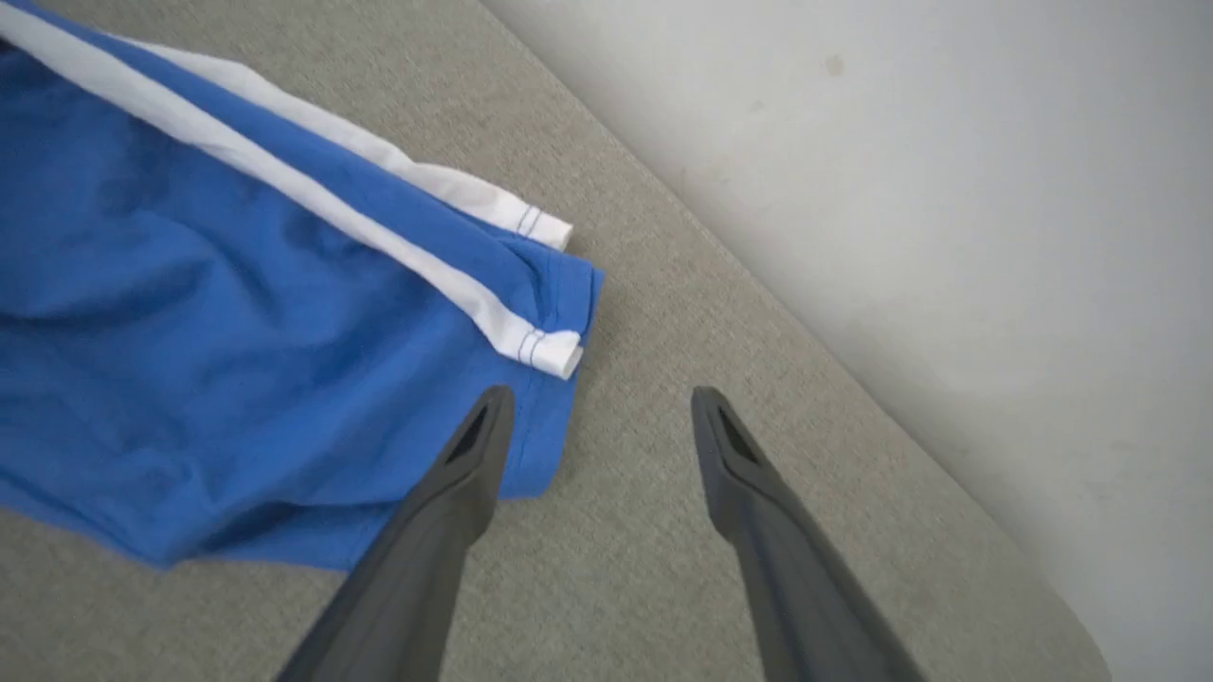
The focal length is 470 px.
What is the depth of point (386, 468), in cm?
16.4
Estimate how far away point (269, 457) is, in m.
0.150
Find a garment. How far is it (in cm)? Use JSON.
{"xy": [238, 332], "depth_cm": 15.6}
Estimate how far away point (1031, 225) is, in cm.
21.2
